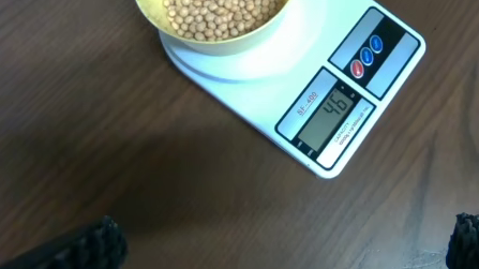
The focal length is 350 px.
By how much should the gripper move forward to bring its tips level with the display?
Answer:
18.5 cm
The gripper must shift which way to line up with the white scale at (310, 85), left or right?
Answer:
right
What direction, left or right, puts the gripper in line with the display?
Answer:
right
At what distance from the camera does the white scale appear?
Answer:
28.3 cm
